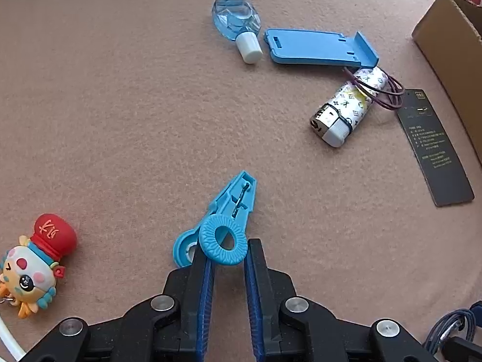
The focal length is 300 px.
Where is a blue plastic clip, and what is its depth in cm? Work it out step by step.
Position in the image: (225, 217)
Edge pixels: (206, 213), (246, 251)
Size in pixels = sqrt((246 - 206)**2 + (251 - 213)**2) = 55 px
True size ~ 2.1 cm
Depth = focal length * true size / size in pixels = 300 * 2.1 / 55 = 11.5 cm
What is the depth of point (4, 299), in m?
0.10
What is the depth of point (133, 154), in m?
0.14
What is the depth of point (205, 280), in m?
0.09
